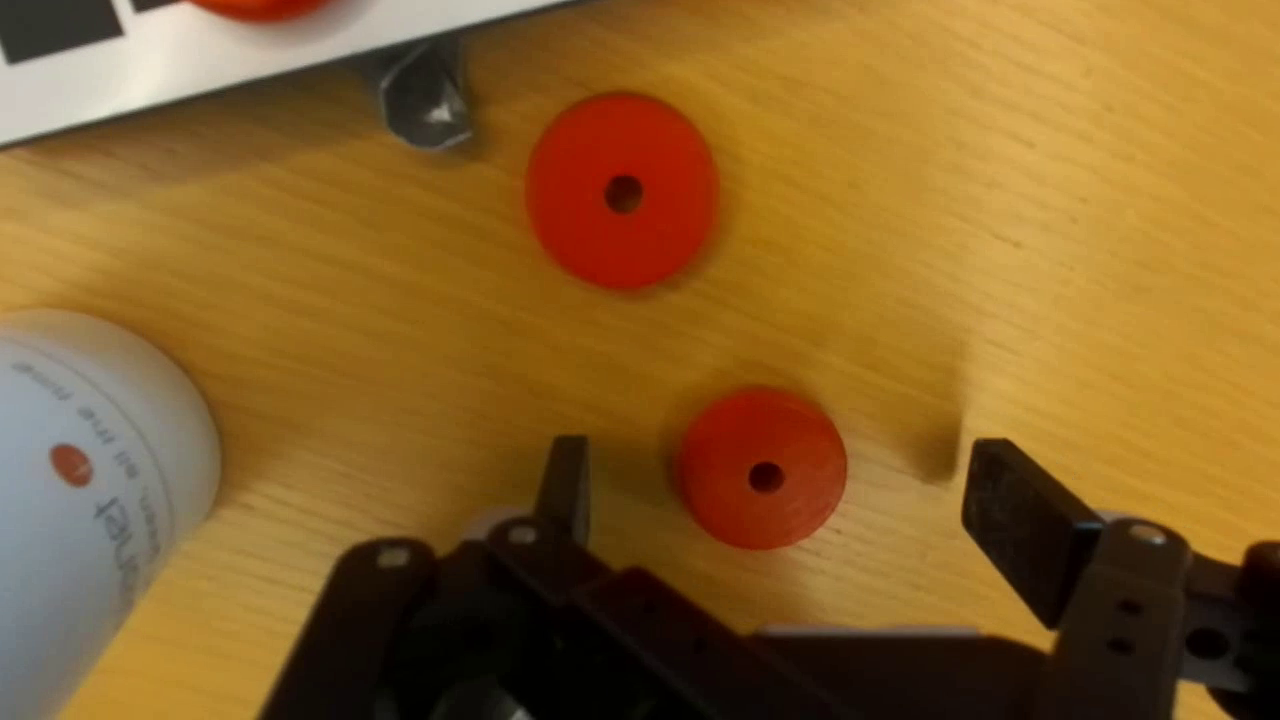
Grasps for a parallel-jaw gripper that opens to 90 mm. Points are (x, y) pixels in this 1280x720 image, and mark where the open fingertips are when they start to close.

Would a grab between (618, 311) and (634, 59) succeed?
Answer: Yes

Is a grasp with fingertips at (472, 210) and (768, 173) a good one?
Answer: Yes

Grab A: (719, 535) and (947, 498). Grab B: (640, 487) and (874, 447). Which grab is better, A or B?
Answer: B

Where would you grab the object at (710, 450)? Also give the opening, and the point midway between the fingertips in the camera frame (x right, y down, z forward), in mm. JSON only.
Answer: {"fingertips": [[637, 508], [882, 411]], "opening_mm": 59, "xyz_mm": [26, 22, 165]}

